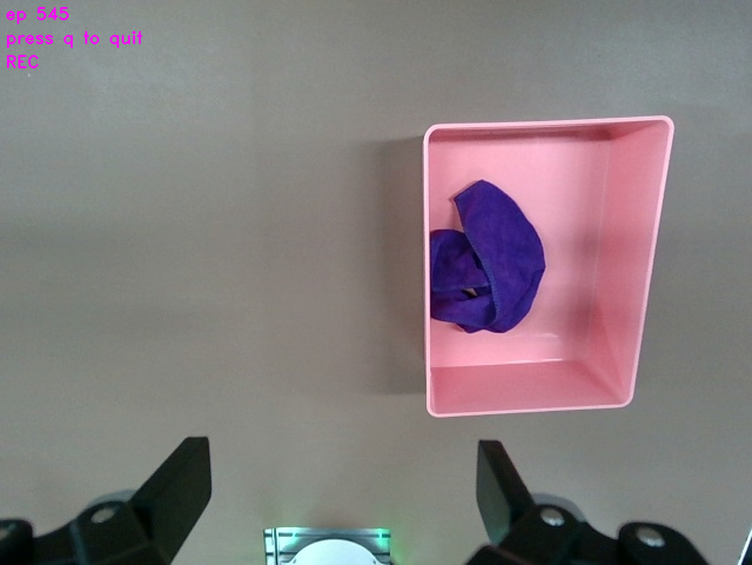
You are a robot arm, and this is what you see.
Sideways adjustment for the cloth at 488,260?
Should be 139mm right.
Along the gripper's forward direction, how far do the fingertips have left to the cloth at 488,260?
Approximately 362mm.
